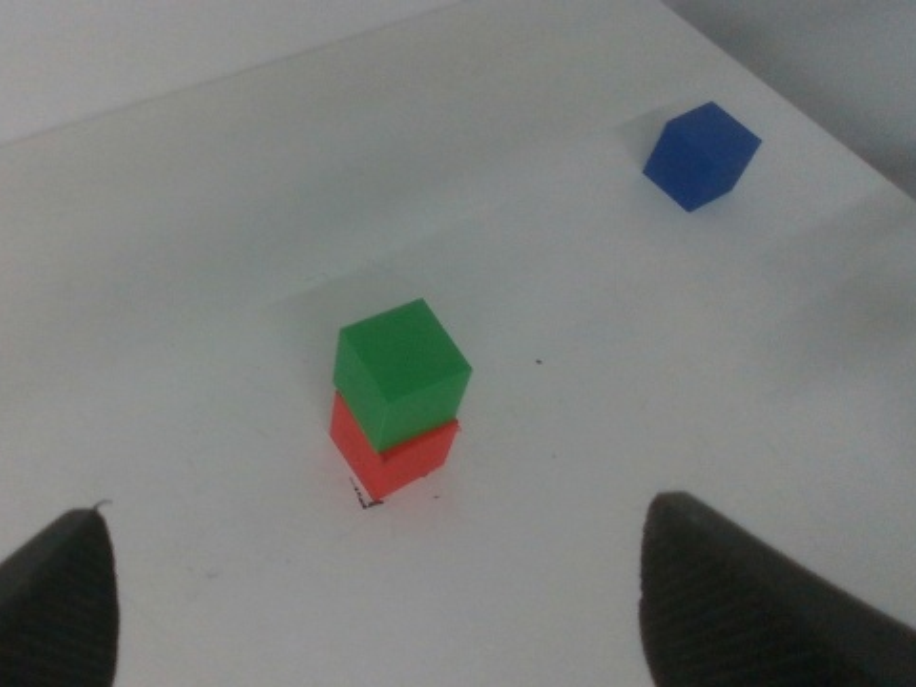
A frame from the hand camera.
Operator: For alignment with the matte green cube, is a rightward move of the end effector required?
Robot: yes
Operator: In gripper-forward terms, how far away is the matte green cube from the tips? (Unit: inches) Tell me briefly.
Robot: About 11.2 inches, forward only.
